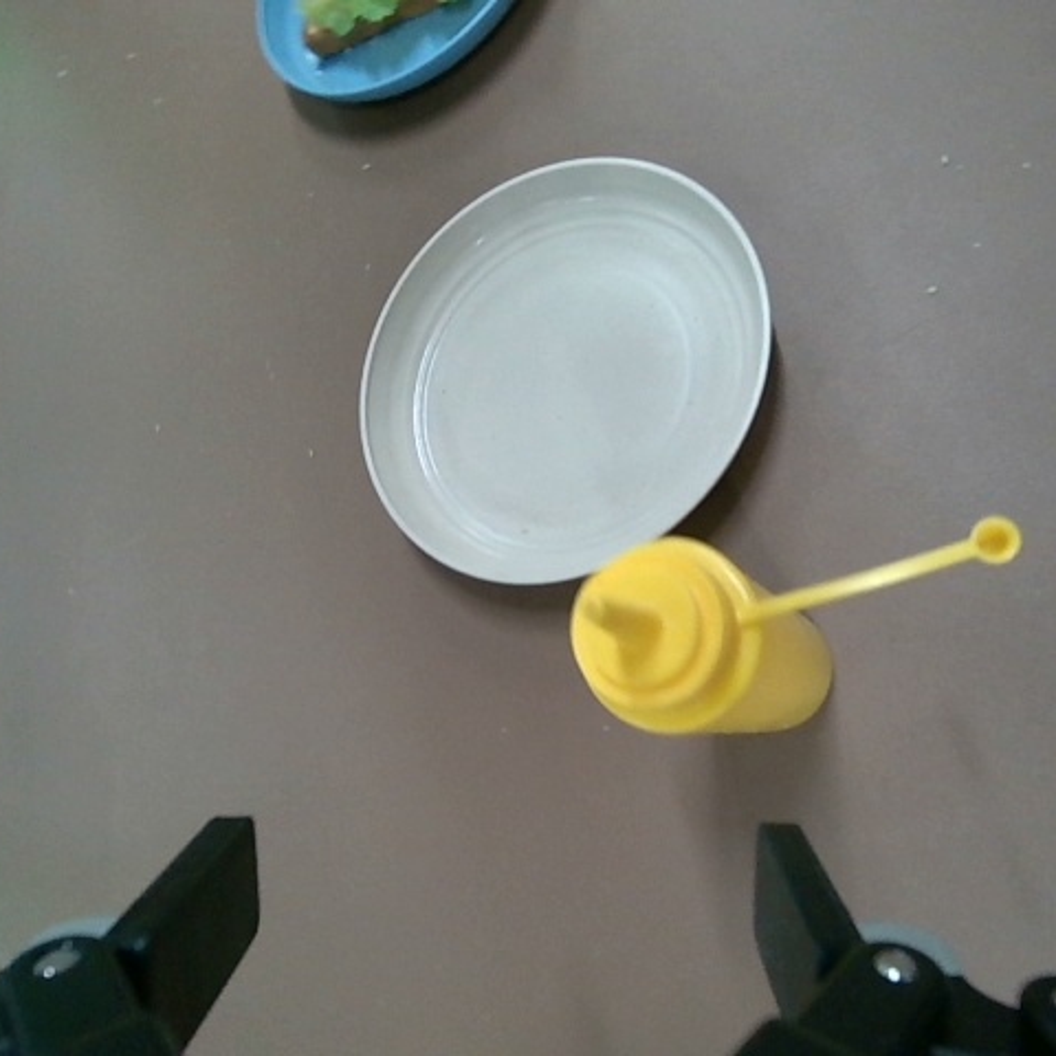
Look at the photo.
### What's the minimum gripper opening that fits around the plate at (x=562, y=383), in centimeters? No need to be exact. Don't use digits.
twenty centimetres

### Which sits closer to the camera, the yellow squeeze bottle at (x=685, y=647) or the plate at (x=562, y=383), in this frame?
the yellow squeeze bottle

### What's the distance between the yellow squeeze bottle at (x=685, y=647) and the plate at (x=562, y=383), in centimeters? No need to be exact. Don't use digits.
twenty-two centimetres

